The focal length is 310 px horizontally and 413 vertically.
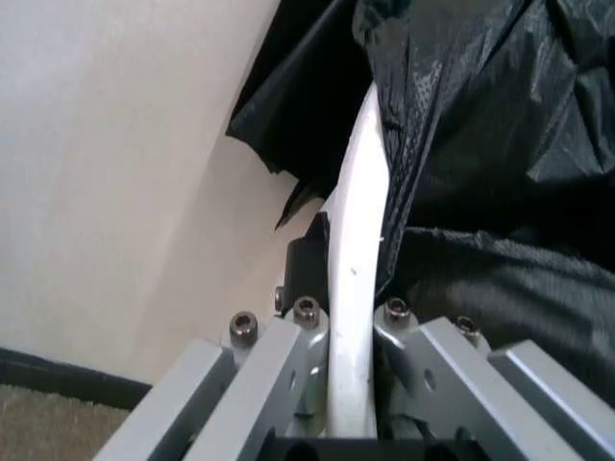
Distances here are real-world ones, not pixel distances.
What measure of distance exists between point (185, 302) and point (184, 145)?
0.548 ft

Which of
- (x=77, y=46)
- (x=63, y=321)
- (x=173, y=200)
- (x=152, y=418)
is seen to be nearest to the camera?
(x=152, y=418)

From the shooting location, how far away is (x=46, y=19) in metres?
0.213

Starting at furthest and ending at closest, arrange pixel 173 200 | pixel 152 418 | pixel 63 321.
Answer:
1. pixel 63 321
2. pixel 173 200
3. pixel 152 418

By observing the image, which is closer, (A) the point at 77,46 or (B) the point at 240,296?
(A) the point at 77,46

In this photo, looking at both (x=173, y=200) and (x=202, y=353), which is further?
(x=173, y=200)

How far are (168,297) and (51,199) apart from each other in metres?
0.140

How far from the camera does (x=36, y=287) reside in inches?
13.13

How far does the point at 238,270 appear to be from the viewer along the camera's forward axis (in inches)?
14.52

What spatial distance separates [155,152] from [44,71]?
84 millimetres

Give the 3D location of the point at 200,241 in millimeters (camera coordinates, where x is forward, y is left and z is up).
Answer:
(338, 115, -8)

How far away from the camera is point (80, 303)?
0.356 metres

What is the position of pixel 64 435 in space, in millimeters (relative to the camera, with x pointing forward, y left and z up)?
(406, 319, -202)

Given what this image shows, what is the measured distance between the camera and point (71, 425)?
416 mm

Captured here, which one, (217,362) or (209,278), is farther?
(209,278)

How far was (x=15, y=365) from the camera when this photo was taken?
0.385 meters

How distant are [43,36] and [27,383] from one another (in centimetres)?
36.0

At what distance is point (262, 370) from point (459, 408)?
4.2 centimetres

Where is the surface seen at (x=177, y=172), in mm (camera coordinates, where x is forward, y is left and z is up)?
(289, 120, 42)

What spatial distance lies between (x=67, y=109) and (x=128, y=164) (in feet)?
0.172

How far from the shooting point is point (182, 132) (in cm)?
26.9

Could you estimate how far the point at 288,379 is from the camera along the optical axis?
7.3cm

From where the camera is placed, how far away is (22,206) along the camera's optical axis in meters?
0.283
